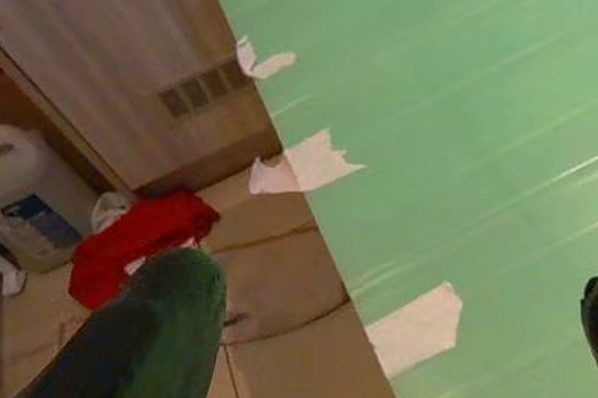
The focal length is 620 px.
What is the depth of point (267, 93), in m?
0.437
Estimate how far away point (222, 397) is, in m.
0.876
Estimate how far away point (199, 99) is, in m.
0.925
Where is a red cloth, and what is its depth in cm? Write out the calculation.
Location: (158, 225)
Opposite edges: (69, 289), (199, 200)
Size in pixels = √((199 − 69)² + (289 − 200)²) = 158 px
True size ≈ 25.1 cm
Depth = focal length × true size ÷ size in pixels = 620 × 25.1 ÷ 158 = 98.5 cm
